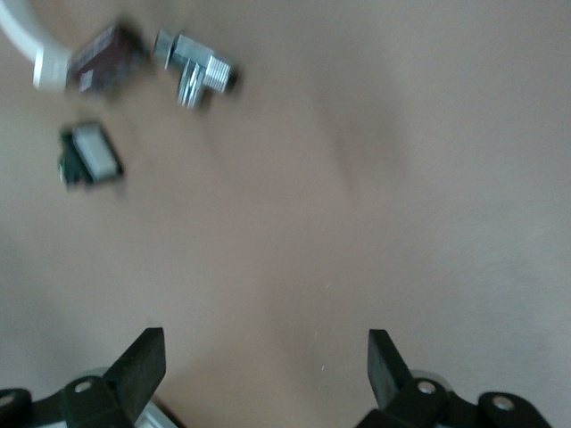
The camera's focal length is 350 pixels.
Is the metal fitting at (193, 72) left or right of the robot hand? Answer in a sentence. The lateral correction needed for the metal fitting at (193, 72) is to the left.
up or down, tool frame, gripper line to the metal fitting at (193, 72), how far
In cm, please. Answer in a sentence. For the arm to point straight at the metal fitting at (193, 72), its up/down shift in the gripper's own frame is 15.6 cm up.
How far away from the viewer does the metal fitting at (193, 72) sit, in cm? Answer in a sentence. The photo places the metal fitting at (193, 72) at a depth of 23.8 cm.
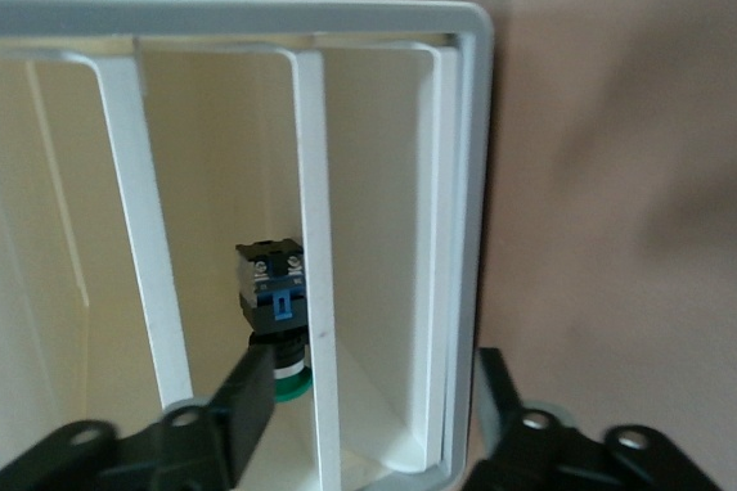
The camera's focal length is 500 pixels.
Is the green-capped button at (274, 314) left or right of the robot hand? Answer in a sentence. The lateral correction needed for the green-capped button at (274, 314) is to the left.
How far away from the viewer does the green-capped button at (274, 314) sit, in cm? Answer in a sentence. The photo places the green-capped button at (274, 314) at a depth of 33.1 cm.
